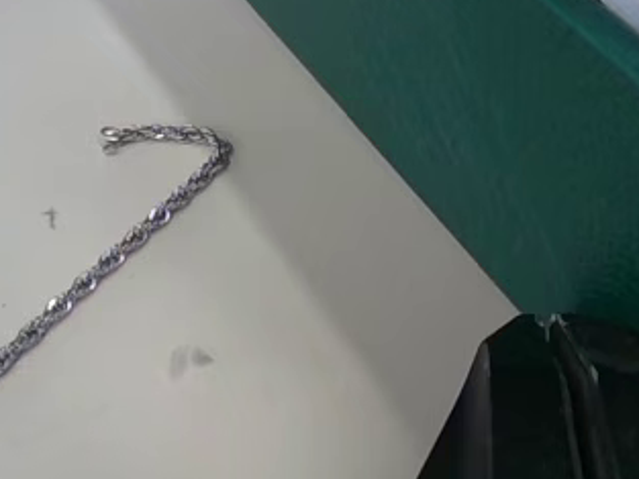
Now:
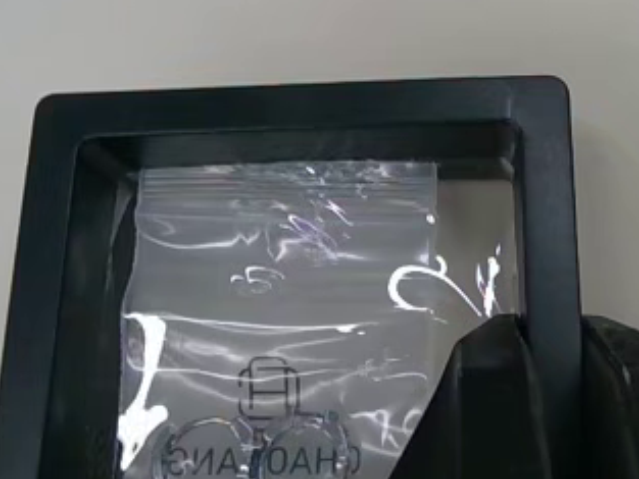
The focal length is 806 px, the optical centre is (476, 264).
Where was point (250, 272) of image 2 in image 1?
out of view
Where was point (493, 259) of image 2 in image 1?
out of view
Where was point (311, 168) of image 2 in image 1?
out of view
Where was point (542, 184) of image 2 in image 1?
out of view
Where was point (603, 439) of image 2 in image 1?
on the gripper
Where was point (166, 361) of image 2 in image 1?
out of view
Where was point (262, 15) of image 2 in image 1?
out of view
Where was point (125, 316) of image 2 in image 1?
out of view
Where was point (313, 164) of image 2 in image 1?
out of view
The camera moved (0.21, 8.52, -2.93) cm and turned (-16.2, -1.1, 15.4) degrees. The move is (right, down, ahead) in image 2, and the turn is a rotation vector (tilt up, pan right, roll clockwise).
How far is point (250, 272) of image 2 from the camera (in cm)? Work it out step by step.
Match in image 1: out of view, so can't triangulate
Depth by eye ≈ 10.1 cm
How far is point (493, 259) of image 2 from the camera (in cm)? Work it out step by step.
Match in image 1: out of view, so can't triangulate
Depth by eye ≈ 10.3 cm
